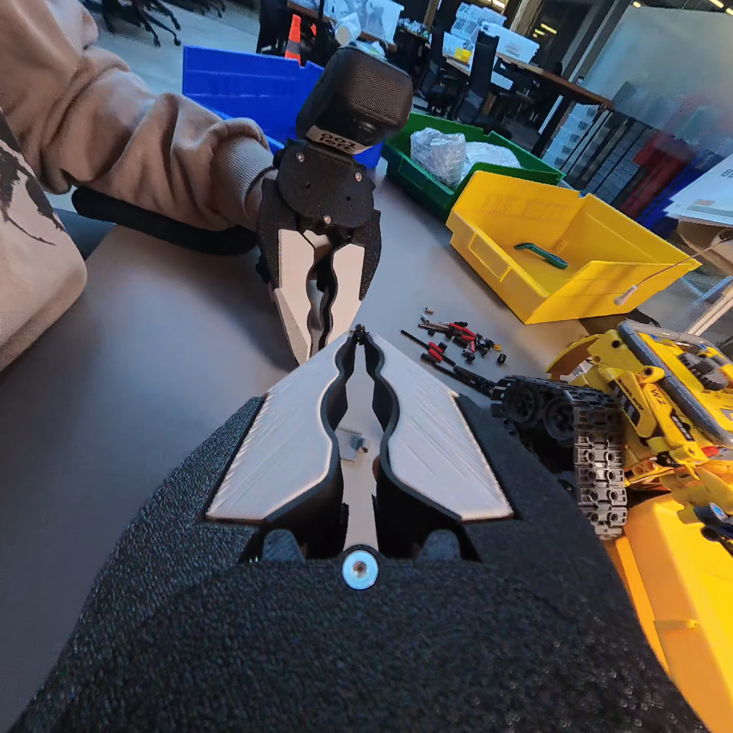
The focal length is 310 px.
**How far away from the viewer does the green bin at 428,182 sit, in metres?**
0.527

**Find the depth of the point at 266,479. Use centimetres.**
7.0

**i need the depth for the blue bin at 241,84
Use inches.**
19.6

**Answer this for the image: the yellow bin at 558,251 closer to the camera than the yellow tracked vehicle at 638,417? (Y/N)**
N.

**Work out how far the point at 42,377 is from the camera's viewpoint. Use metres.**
0.194

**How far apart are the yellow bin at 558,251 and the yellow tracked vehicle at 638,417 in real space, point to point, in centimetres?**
53.3

